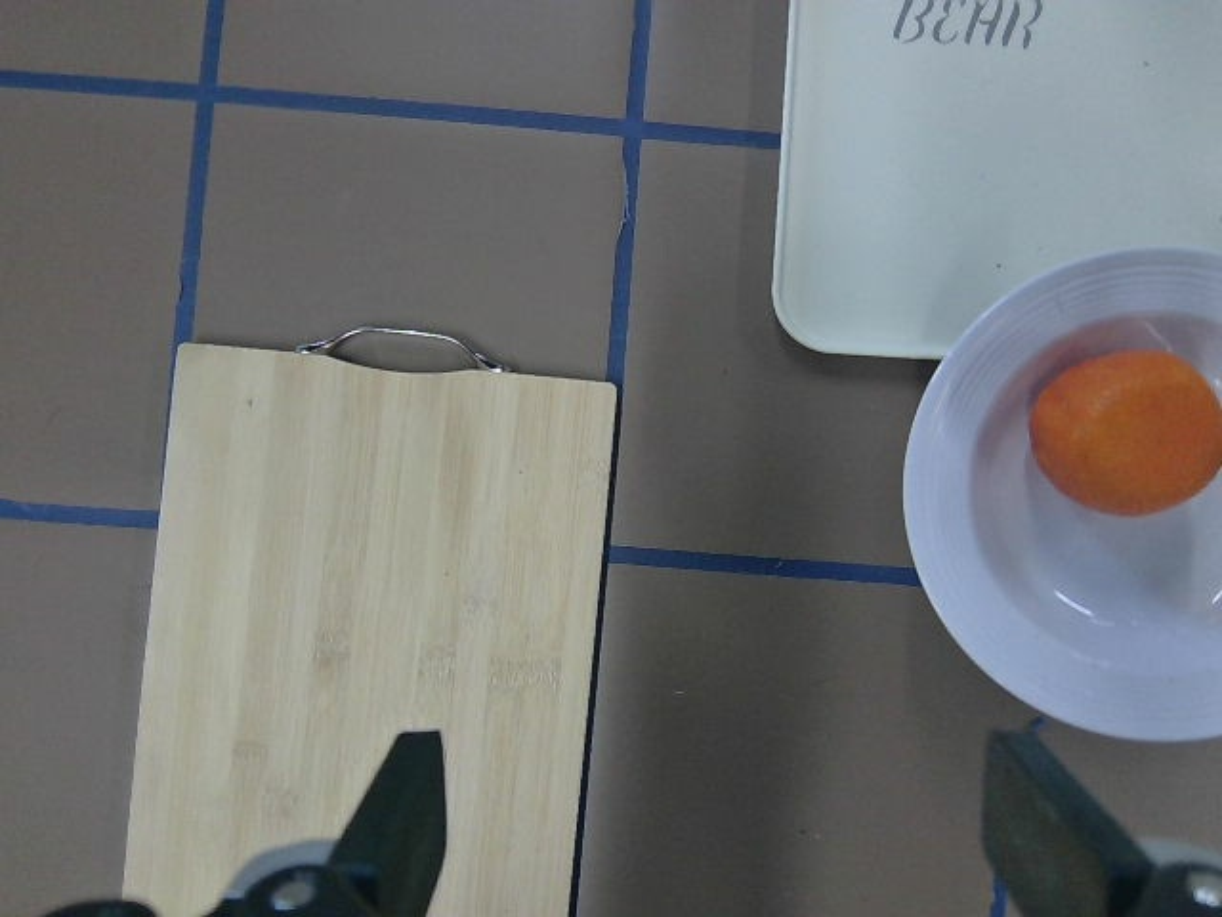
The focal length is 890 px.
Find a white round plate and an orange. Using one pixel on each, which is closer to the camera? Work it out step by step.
White round plate: pixel (1089, 610), depth ≈ 47.5 cm
Orange: pixel (1127, 428), depth ≈ 41.9 cm
Comparison: 41.9 < 47.5
Closer to the camera: orange
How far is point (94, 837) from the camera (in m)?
0.489
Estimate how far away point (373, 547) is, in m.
0.480
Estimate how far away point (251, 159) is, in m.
0.496
